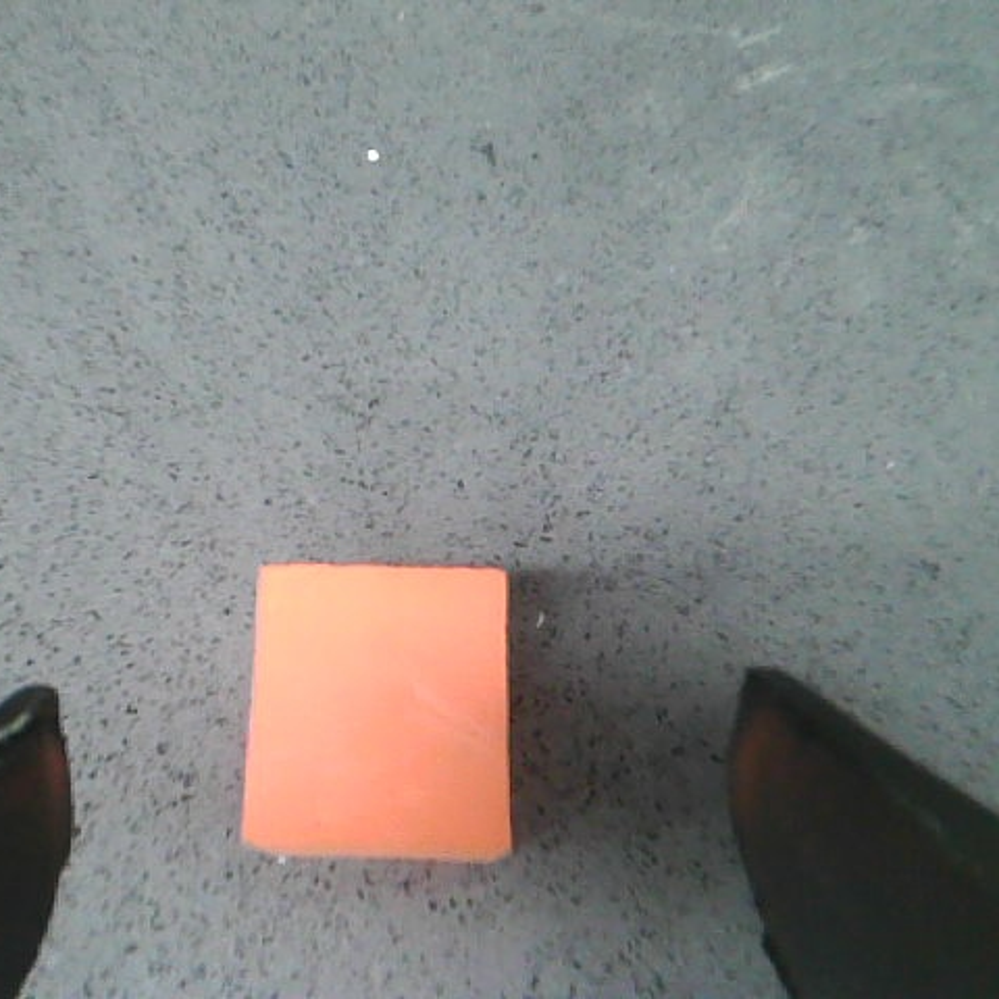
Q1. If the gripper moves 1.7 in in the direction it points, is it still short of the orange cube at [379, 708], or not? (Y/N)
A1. Y

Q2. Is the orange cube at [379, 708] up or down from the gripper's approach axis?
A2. down

